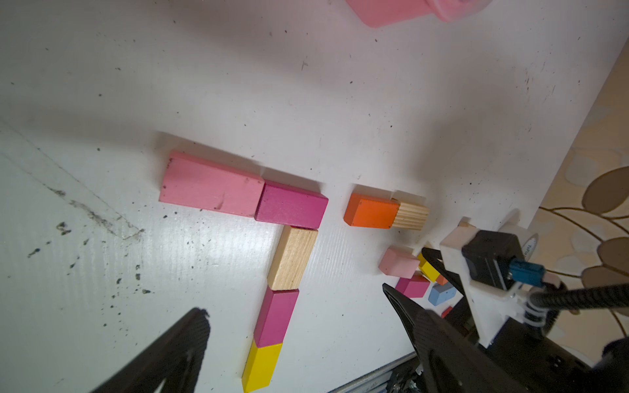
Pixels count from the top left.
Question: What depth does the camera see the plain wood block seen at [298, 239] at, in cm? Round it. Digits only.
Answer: 19

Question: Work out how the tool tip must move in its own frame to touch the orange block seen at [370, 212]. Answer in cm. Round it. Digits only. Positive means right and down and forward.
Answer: 6, 3, 13

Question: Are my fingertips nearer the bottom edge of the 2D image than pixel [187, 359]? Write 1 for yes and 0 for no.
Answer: 0

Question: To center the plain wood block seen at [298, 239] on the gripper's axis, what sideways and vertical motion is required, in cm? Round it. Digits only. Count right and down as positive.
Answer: -1, 3

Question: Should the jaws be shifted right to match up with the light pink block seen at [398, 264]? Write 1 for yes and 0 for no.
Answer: 1

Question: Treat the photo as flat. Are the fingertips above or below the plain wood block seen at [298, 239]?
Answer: below

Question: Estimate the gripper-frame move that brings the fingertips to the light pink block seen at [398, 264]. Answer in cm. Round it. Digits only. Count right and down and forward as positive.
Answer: 11, 11, 15

